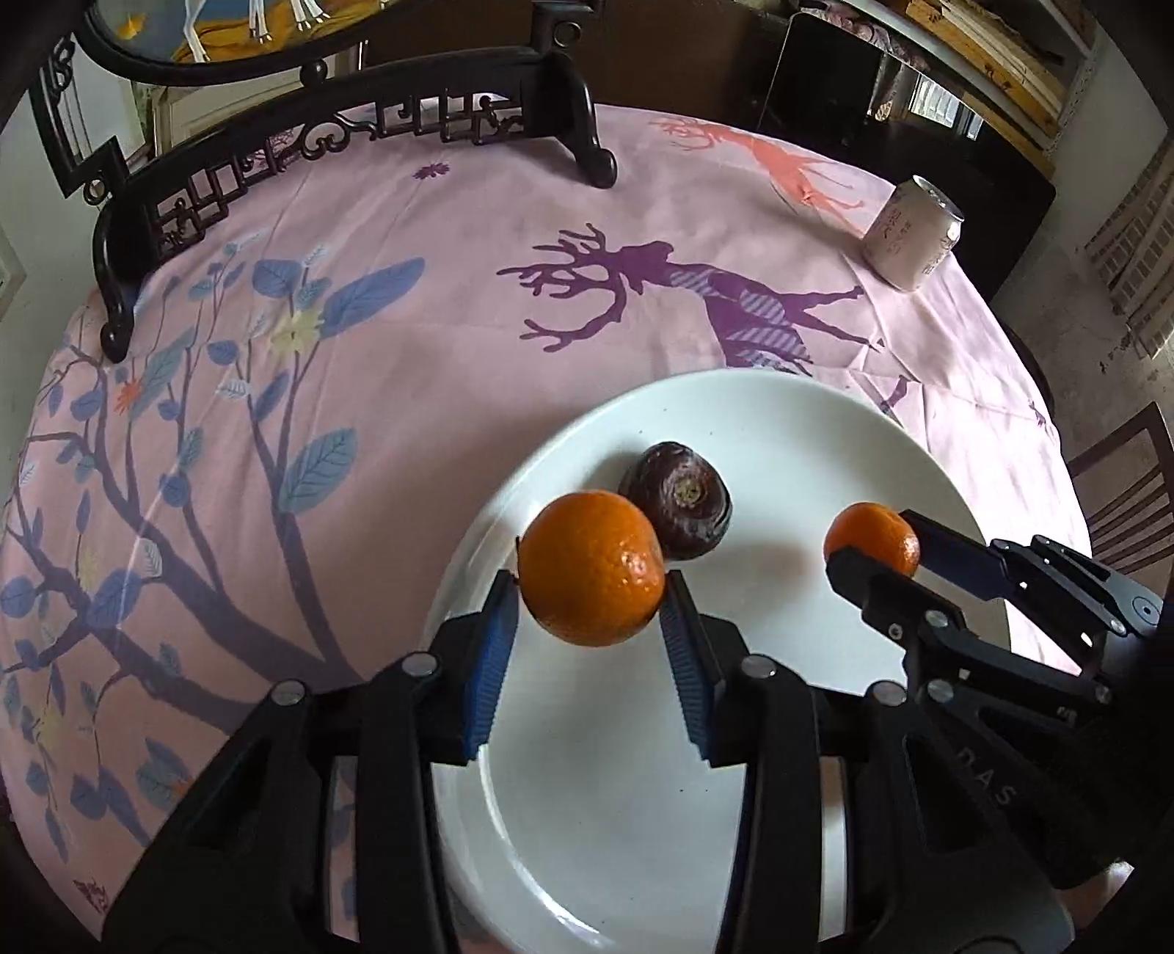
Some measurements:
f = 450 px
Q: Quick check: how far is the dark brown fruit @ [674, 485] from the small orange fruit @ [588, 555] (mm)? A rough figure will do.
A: The vector from the dark brown fruit @ [674, 485] to the small orange fruit @ [588, 555] has a length of 58 mm.
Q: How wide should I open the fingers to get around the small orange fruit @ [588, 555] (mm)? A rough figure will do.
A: A grasp on the small orange fruit @ [588, 555] requires a jaw opening of about 35 mm.
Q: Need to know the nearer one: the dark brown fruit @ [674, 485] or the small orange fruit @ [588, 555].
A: In the depth comparison of the dark brown fruit @ [674, 485] and the small orange fruit @ [588, 555], the closer one is the small orange fruit.
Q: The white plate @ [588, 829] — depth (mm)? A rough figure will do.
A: From the lens, the white plate @ [588, 829] is about 114 mm away.
